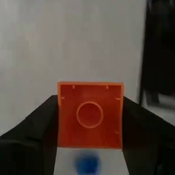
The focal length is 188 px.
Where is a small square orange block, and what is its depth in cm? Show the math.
Location: (90, 113)
Opposite edges: (89, 148), (90, 82)
Size in pixels = sqrt((90 - 89)^2 + (148 - 82)^2) = 66 px
Real size: about 3.1 cm
Depth = focal length * real size / size in pixels = 188 * 3.1 / 66 = 8.8 cm
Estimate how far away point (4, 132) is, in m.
0.260
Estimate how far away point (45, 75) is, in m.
0.287
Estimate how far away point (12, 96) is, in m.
0.263
